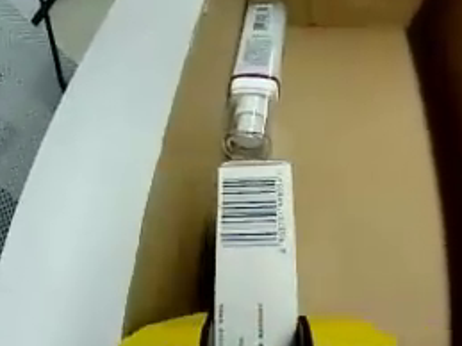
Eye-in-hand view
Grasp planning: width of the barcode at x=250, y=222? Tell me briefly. I'd estimate 0.022 m.
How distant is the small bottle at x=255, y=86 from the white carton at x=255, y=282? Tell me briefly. I get 0.124 m.
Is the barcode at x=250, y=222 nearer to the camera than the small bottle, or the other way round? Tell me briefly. It's the barcode.
